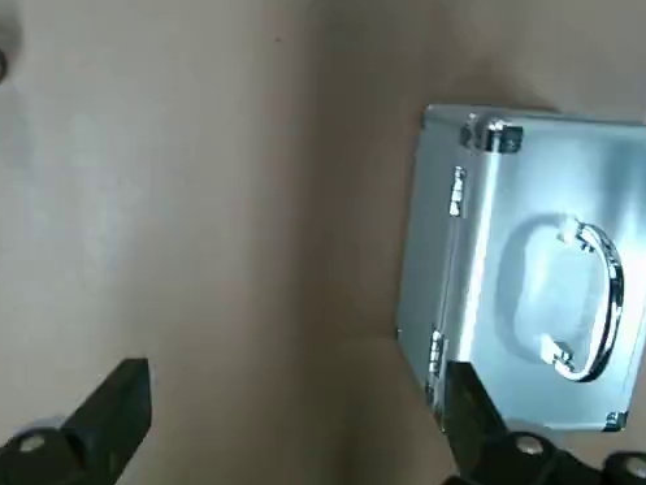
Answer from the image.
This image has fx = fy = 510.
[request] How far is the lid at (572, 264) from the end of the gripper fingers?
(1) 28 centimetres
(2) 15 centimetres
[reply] (1)
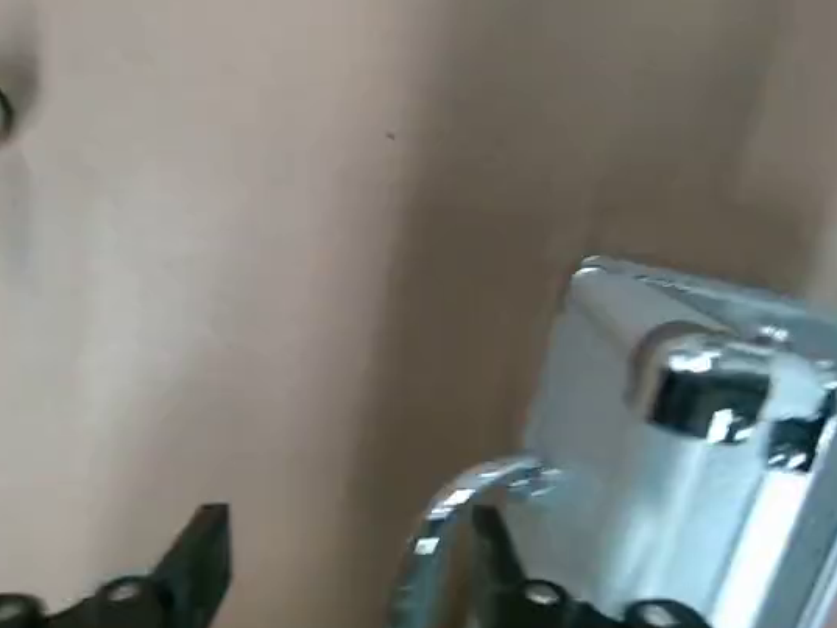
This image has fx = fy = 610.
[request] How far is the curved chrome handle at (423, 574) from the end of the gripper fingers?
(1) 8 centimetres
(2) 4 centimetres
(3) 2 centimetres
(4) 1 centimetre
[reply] (1)
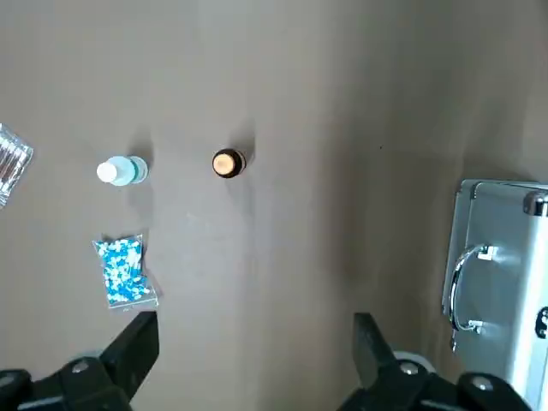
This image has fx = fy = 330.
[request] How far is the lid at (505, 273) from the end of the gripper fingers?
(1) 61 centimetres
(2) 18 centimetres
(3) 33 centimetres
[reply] (3)
